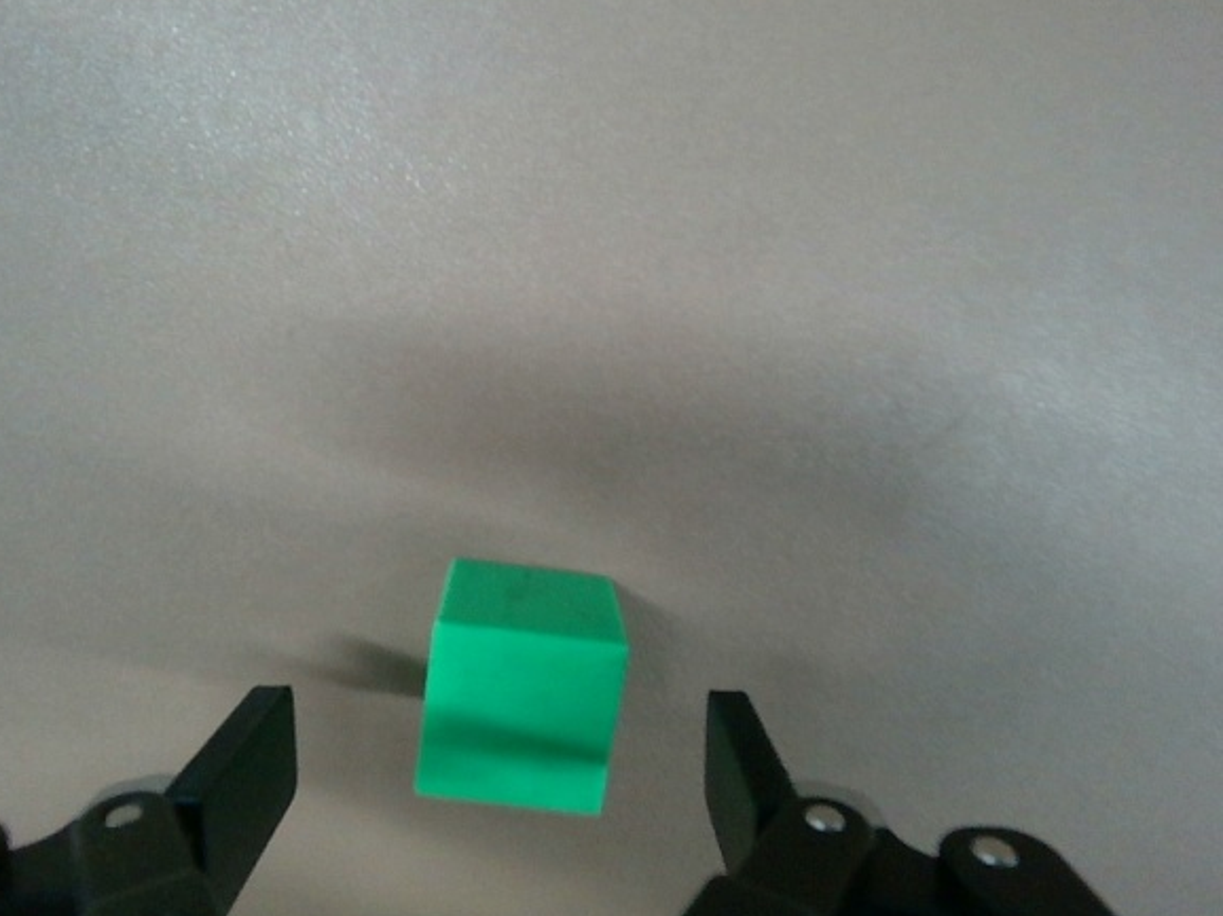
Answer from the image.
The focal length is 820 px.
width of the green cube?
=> 33 mm
